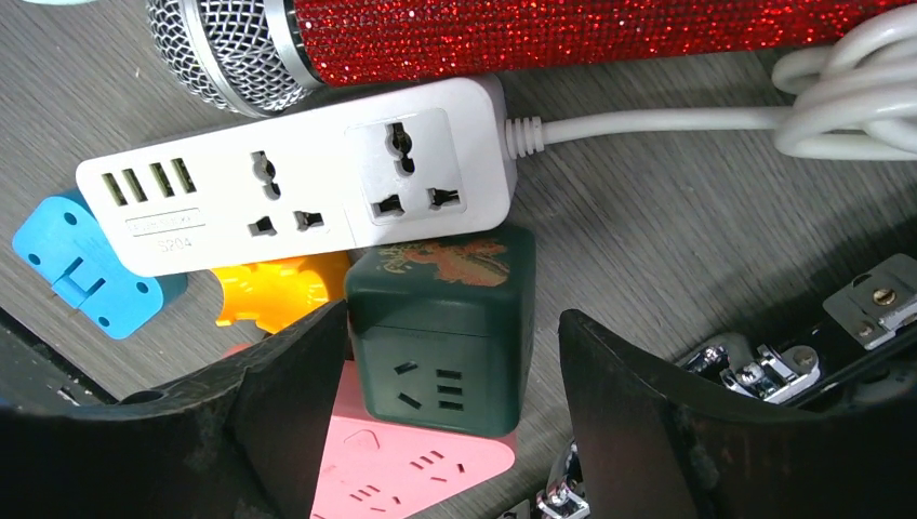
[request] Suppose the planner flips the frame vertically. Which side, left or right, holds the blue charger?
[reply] left
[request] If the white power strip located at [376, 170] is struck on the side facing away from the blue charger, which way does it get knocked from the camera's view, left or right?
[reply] left
